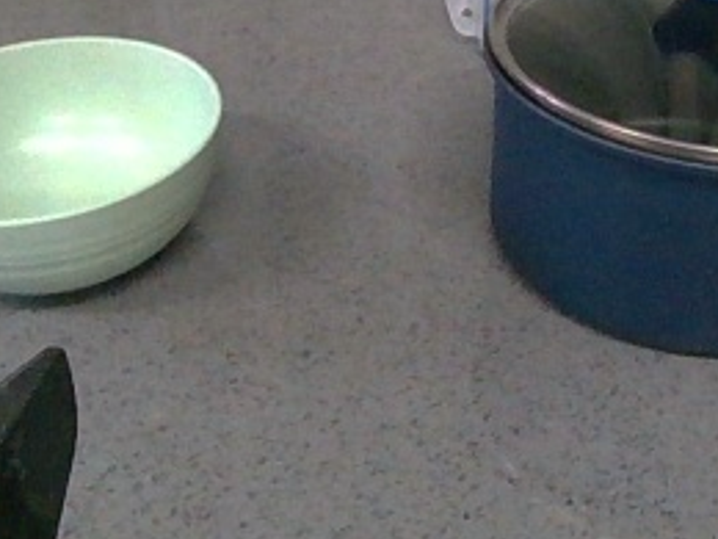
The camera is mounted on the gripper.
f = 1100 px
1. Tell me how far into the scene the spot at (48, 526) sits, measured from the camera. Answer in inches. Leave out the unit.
3.9
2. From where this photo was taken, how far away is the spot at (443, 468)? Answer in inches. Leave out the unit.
13.8
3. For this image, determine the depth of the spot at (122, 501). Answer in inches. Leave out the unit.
13.6
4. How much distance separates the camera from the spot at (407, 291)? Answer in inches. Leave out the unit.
16.3
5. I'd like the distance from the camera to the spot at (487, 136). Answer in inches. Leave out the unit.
19.7
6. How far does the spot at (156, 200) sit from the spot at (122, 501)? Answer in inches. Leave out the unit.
4.0
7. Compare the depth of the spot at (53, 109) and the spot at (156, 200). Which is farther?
spot at (53, 109)
